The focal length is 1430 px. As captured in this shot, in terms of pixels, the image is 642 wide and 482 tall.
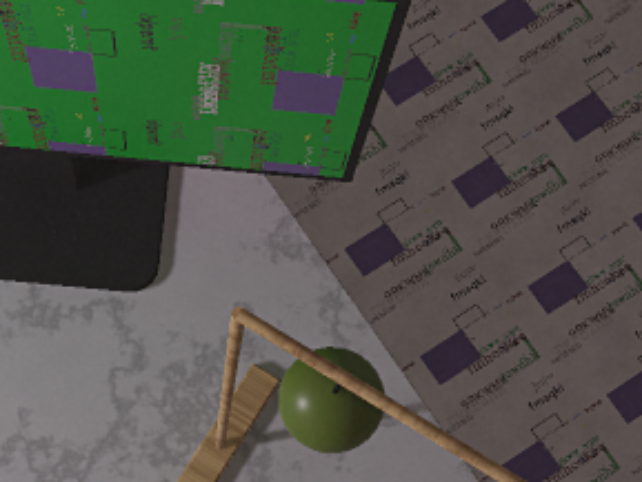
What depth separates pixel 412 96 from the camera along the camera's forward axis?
2174 millimetres

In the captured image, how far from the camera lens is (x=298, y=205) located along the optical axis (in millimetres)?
2106

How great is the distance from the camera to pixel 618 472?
202.9cm

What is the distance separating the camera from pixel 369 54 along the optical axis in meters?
0.986

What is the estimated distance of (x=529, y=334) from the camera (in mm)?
2078

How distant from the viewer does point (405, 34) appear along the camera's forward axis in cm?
220.4

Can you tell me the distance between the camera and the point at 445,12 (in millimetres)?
2222
